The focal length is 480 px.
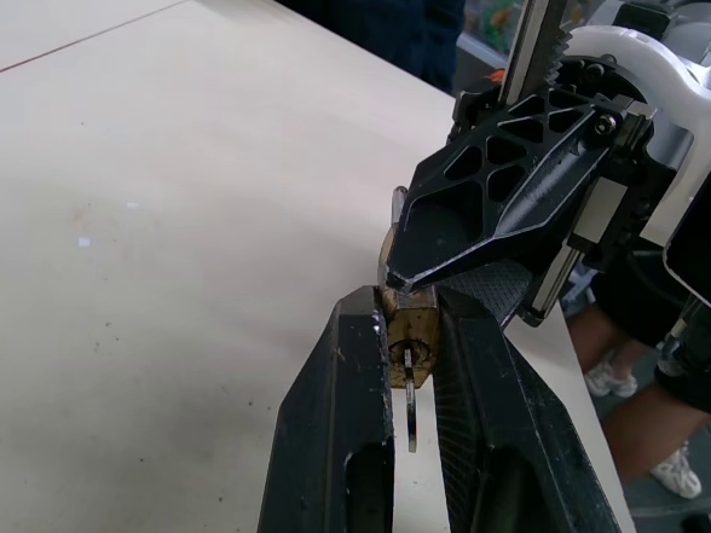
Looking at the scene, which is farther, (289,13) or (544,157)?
(289,13)

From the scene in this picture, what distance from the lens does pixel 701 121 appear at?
0.122 m

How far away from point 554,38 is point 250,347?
152 millimetres

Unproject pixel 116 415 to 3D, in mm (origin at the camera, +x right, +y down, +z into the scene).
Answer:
(-78, 49, 155)

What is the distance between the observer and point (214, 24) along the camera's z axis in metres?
0.431

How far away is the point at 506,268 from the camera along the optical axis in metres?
0.126

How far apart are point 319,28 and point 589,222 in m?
0.529

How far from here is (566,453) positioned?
0.061 meters

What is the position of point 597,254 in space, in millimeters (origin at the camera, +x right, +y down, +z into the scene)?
(66, -3, 128)

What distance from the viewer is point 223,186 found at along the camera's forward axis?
0.869 feet

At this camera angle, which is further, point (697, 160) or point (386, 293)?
point (697, 160)

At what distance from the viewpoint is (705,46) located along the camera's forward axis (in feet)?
0.501

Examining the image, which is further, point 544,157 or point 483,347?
point 544,157

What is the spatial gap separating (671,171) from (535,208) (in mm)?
46

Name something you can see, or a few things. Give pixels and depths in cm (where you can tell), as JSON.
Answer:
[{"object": "key", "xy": [410, 400]}, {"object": "brass padlock", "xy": [412, 334], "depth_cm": 8.9}]

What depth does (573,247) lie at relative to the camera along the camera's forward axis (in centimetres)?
13.0

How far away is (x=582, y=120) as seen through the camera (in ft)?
0.350

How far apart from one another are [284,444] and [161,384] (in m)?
0.123
